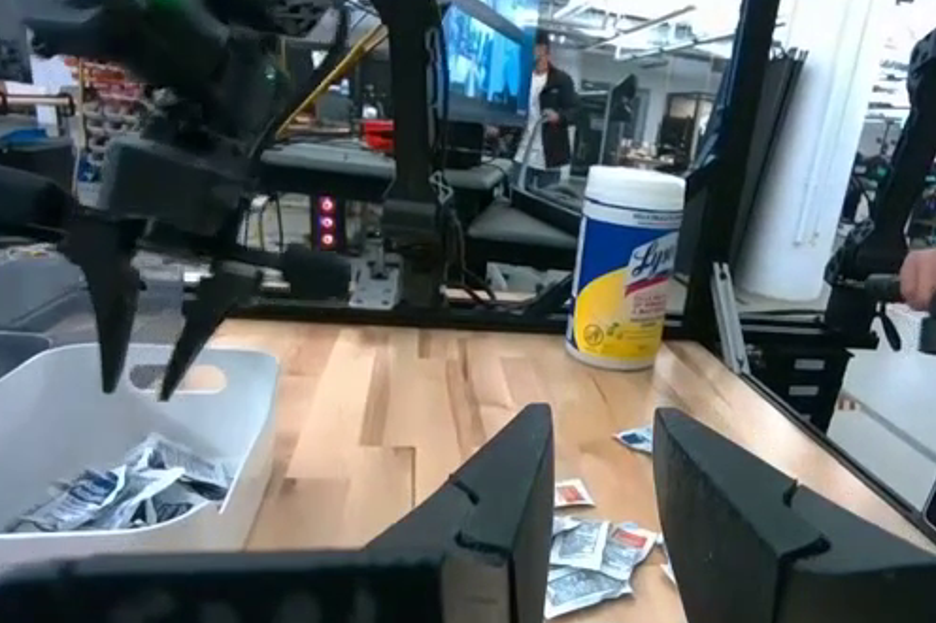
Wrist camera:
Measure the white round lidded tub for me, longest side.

8.0 in

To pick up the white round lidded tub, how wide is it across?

3.8 in

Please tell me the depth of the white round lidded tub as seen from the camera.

24.1 in

